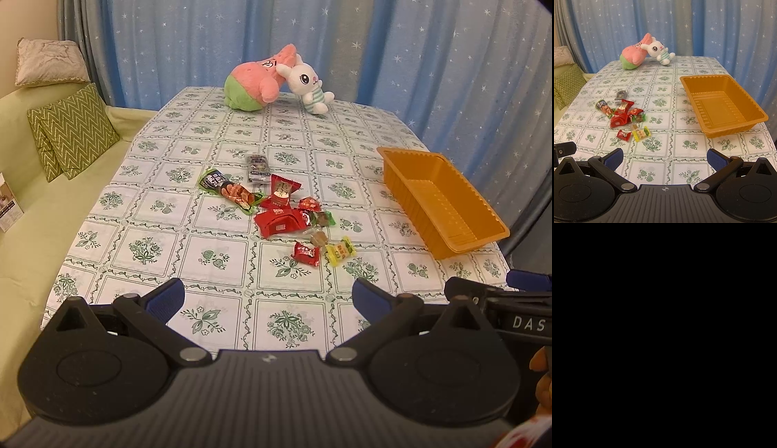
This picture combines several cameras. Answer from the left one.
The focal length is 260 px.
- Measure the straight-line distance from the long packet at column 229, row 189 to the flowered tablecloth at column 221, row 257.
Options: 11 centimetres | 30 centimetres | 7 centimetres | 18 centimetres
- 11 centimetres
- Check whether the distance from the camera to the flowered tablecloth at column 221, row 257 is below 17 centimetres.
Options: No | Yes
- No
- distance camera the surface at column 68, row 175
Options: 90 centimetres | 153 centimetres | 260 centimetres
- 90 centimetres
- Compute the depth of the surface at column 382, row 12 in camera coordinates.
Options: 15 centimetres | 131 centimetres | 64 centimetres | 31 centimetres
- 64 centimetres
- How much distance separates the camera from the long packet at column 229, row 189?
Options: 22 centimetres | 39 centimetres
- 39 centimetres
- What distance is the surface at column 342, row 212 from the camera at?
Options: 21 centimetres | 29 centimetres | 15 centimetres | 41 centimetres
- 41 centimetres
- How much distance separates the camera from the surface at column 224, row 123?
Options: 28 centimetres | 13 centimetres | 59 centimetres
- 59 centimetres
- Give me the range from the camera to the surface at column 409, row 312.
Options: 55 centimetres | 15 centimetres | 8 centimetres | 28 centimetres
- 8 centimetres
